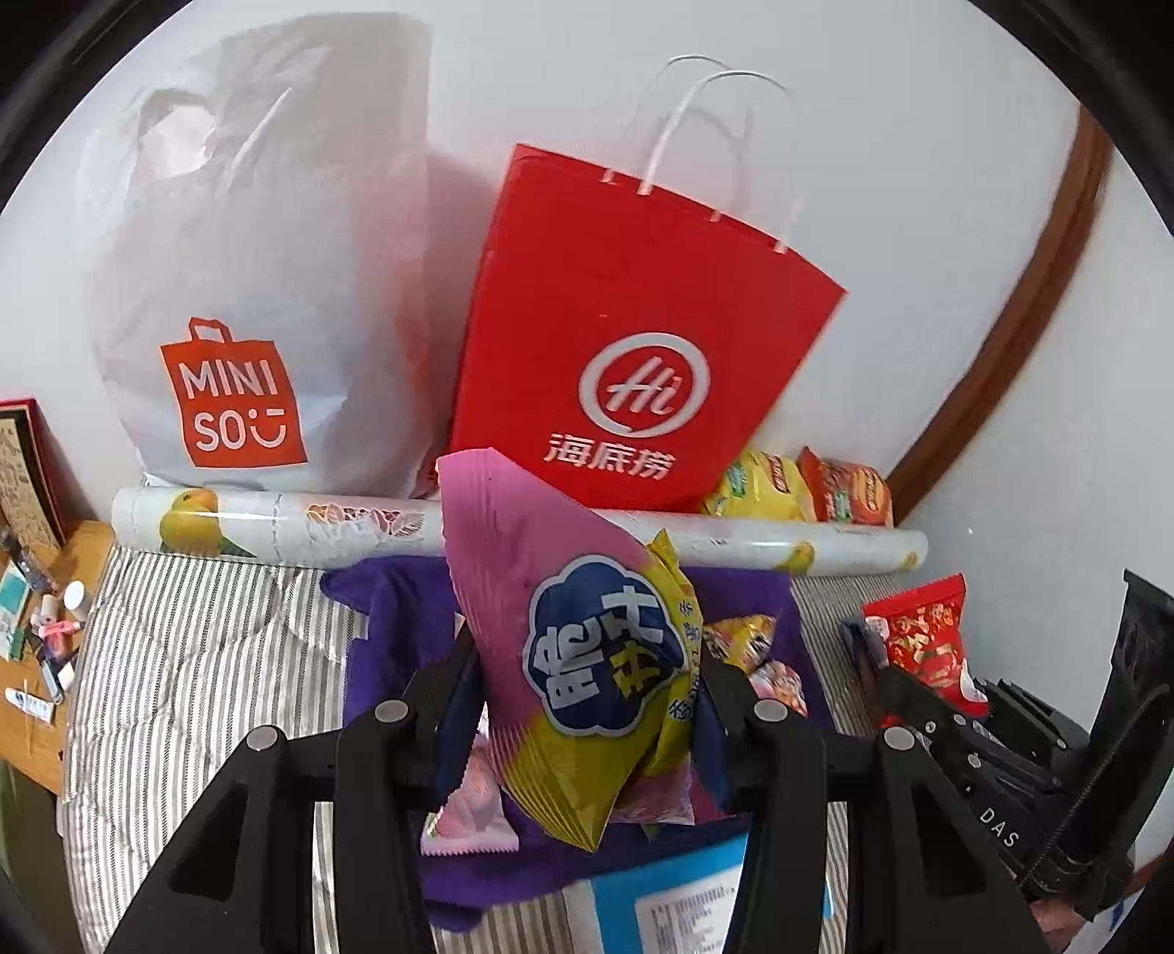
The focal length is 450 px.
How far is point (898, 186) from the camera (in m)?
0.272
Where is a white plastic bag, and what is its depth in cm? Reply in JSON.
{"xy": [250, 207], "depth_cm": 11.7}
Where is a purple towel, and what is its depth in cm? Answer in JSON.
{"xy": [405, 597], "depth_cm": 26.9}
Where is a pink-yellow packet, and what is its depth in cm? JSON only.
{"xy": [585, 621], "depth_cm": 8.5}
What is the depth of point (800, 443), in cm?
53.6
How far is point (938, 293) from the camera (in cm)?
37.4
